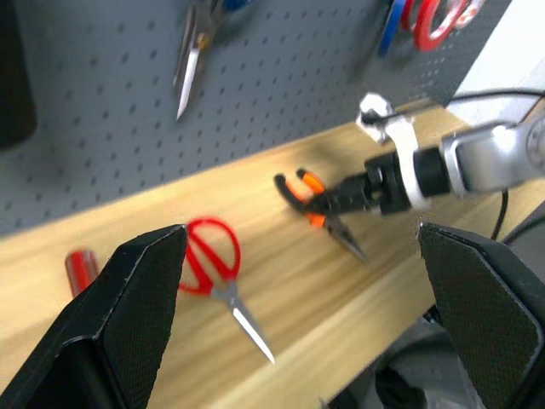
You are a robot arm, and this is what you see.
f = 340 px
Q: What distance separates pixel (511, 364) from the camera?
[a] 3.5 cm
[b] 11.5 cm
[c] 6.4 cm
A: c
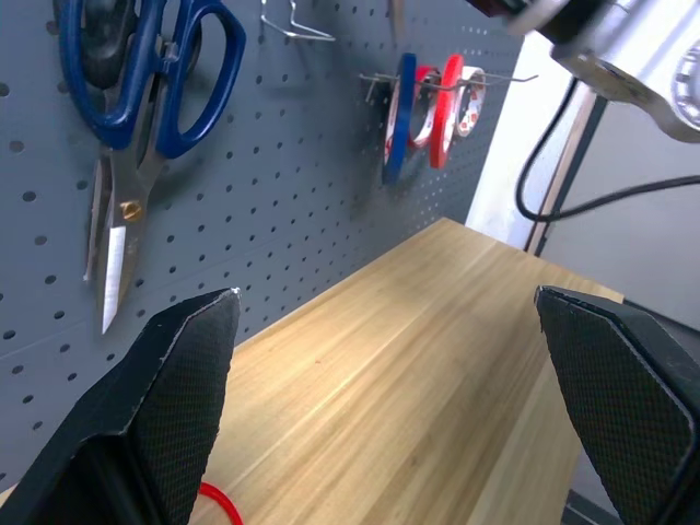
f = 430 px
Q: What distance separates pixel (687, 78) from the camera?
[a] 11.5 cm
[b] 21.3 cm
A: b
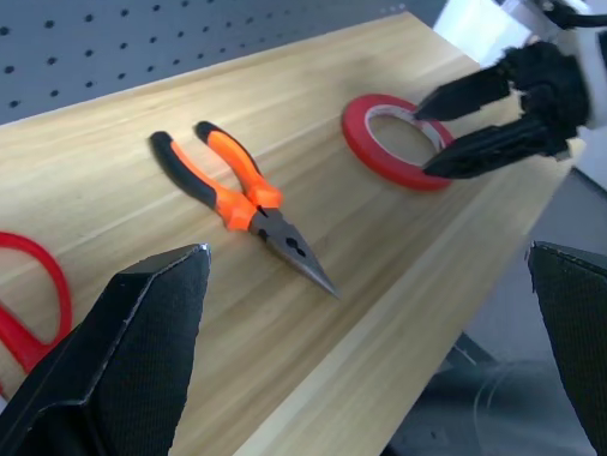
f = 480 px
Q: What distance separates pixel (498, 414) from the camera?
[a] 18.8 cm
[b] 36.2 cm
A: b
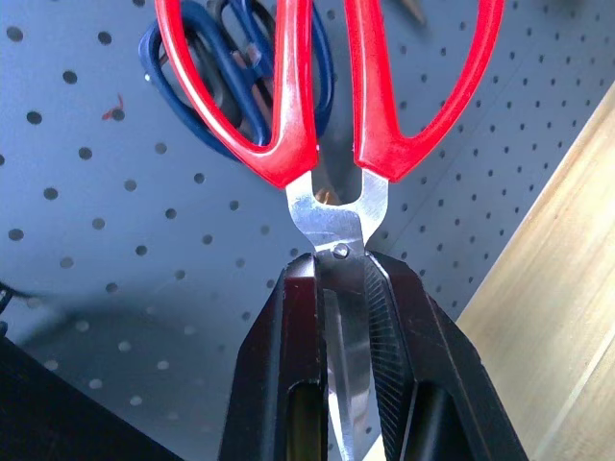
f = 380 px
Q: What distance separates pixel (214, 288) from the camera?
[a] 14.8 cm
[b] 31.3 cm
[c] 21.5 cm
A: c
